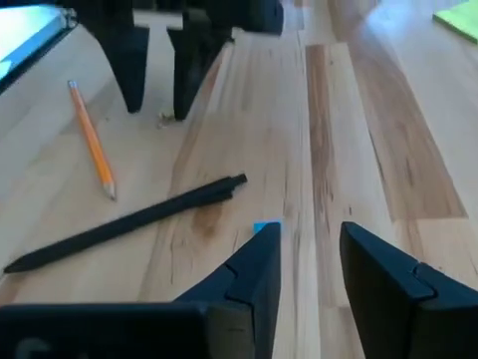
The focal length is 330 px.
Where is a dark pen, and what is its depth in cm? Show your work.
Location: (129, 224)
Edge pixels: (4, 268), (246, 181)
Size in the image = √((246 − 4)² + (268 − 181)²) = 257 px
Real size ≈ 14.7 cm
Distance = focal length × real size / size in the image = 330 × 14.7 / 257 = 18.9 cm
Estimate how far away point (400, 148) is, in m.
0.228
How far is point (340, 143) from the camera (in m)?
0.236
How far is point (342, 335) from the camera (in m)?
0.148
